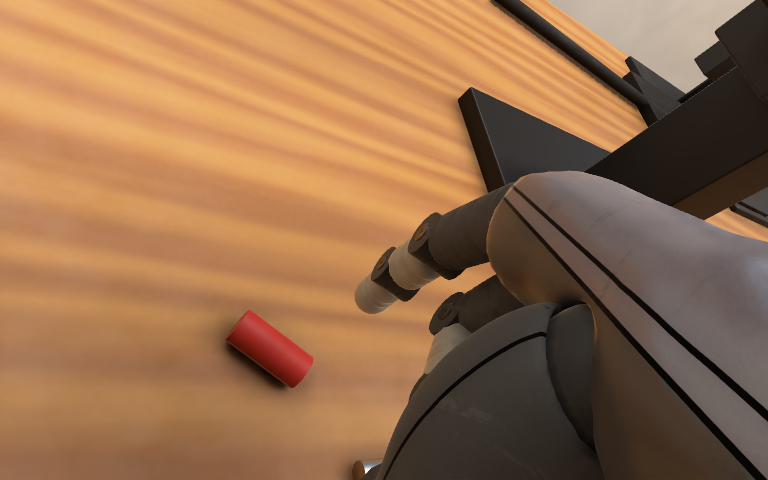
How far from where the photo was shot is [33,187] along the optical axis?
0.212 m

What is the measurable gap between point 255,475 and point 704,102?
0.402 metres

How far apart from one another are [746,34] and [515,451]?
0.366 m

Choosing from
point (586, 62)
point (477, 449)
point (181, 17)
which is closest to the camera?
point (477, 449)

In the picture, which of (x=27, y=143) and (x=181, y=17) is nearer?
(x=27, y=143)

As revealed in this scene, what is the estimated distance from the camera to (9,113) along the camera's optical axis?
0.727 feet

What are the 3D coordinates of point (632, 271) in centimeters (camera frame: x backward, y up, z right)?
(-7.1, -0.4, 3.3)

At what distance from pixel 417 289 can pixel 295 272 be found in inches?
3.96

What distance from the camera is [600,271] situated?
77 millimetres

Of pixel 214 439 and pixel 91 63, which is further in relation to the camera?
pixel 91 63

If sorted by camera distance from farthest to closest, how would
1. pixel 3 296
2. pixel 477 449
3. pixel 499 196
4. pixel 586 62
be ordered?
pixel 586 62
pixel 3 296
pixel 499 196
pixel 477 449

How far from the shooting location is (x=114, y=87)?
25.9 centimetres

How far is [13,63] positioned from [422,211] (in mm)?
230

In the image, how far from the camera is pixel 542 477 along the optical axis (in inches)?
2.84

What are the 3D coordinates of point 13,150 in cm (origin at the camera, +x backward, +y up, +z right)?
(-21.5, 3.6, -14.8)

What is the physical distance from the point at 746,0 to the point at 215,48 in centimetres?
322.8

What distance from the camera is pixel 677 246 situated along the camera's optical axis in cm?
7.0

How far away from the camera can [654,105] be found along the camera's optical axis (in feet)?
2.600

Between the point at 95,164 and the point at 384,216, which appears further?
the point at 384,216

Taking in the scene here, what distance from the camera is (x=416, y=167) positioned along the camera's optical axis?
0.378 metres

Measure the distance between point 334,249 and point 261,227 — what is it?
0.043 meters

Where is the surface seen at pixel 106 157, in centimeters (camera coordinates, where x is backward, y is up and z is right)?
(-23.8, 3.6, -12.3)

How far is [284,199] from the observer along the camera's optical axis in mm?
289
